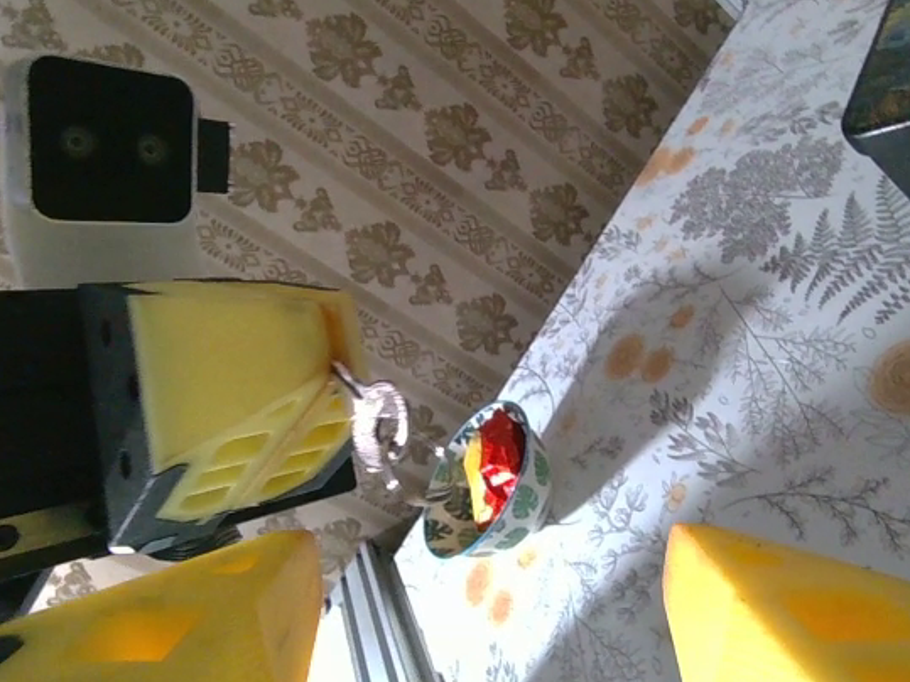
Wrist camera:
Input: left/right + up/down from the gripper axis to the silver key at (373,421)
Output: left: 0.020 m and up: 0.005 m
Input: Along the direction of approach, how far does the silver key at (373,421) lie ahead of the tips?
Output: 0.027 m
